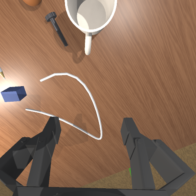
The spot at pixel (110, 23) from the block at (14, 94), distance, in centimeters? 28.6
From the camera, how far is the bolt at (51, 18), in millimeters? 236
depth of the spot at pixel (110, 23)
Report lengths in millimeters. 261
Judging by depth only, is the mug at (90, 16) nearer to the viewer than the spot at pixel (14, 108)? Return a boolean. True
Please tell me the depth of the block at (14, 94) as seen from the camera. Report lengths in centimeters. 28.2
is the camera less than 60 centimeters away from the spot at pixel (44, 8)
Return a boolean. True
